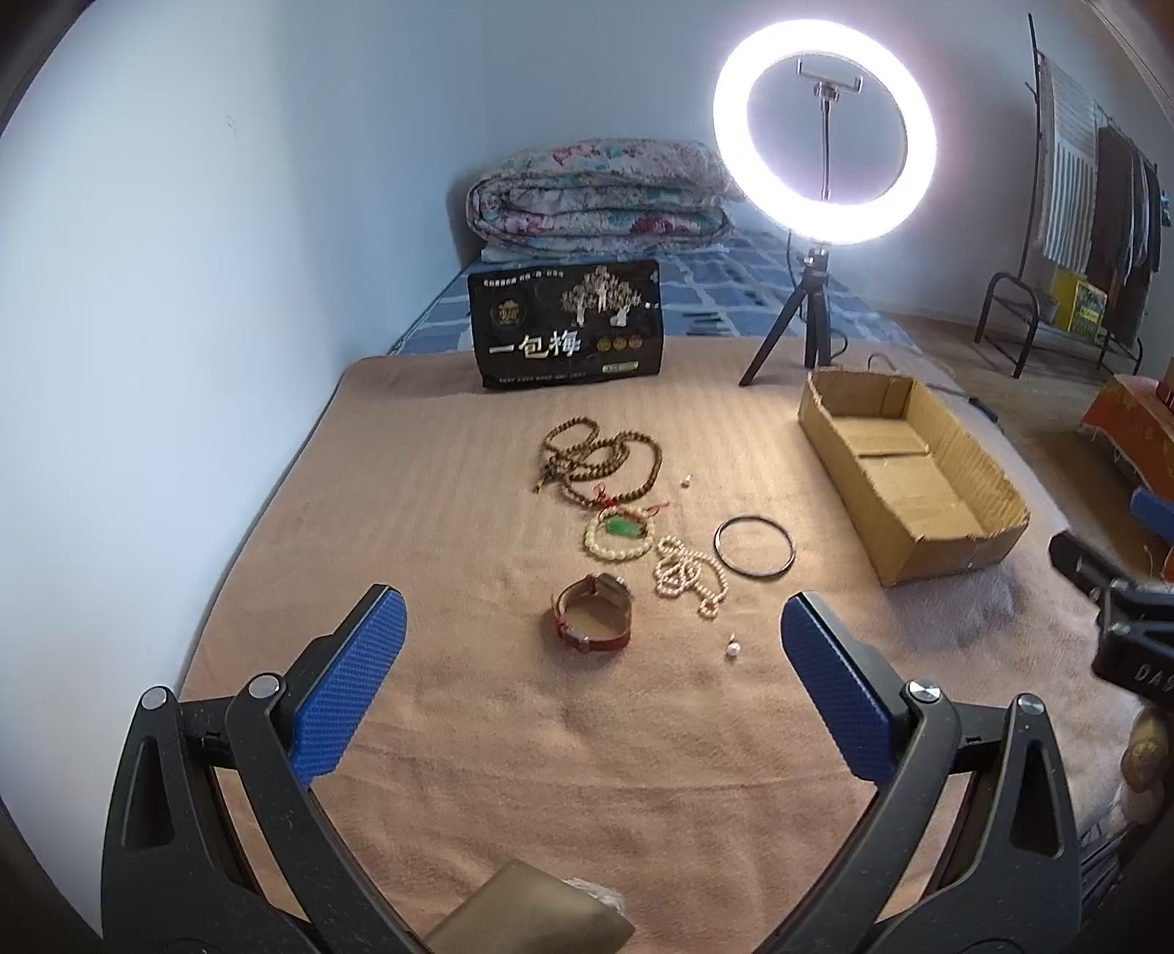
**Question:** After a 180-degree roll of the camera about its lens axis, is the tripod located at column 824, row 133 pictured to the left or right of the green pendant located at column 623, row 526?
[1] right [2] left
**Answer:** [2]

**Question:** To pan the camera from the green pendant located at column 623, row 526 toward the tripod located at column 824, row 133, which way should it turn, left or right?
[1] left [2] right
**Answer:** [2]

